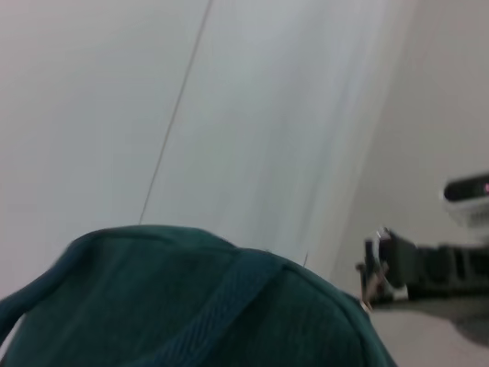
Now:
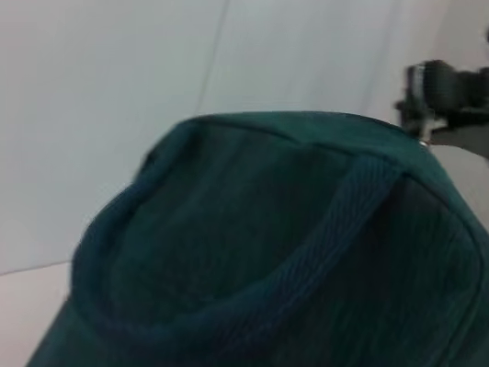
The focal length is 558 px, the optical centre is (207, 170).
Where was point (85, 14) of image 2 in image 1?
[17, 122]
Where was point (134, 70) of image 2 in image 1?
[69, 179]
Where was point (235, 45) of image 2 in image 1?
[181, 151]
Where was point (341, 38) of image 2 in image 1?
[286, 142]
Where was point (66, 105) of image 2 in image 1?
out of view
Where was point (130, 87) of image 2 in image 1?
[62, 198]
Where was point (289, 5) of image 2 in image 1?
[237, 111]
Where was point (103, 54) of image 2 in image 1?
[34, 164]
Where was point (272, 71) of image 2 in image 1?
[217, 176]
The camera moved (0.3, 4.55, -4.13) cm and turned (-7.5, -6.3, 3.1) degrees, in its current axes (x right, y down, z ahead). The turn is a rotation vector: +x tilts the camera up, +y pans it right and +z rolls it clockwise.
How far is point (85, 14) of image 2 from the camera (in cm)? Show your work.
Same point in image 1: (17, 122)
Lens distortion: small
Without the rotation = (17, 122) rotated by (7.5, 6.3, -3.1) degrees = (76, 58)
Parallax in y = 58 - 14 = 44 px
Pixels from centre = 58 - 170 = -112 px
Depth = (focal length * move down - pixels from centre * move ahead) / parallax = (558 * 4.55 - (-112) * (-4.13)) / 44 = (2538.9 - 462.56) / 44 = 2076.34 / 44 = 47.2 cm
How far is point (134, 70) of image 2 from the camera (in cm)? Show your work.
Same point in image 1: (69, 179)
Lens distortion: small
Without the rotation = (69, 179) rotated by (7.5, 6.3, -3.1) degrees = (131, 112)
Parallax in y = 112 - 70 = 42 px
Pixels from centre = 112 - 170 = -58 px
Depth = (focal length * move down - pixels from centre * move ahead) / parallax = (558 * 4.55 - (-58) * (-4.13)) / 42 = (2538.9 - 239.54) / 42 = 2299.36 / 42 = 54.7 cm
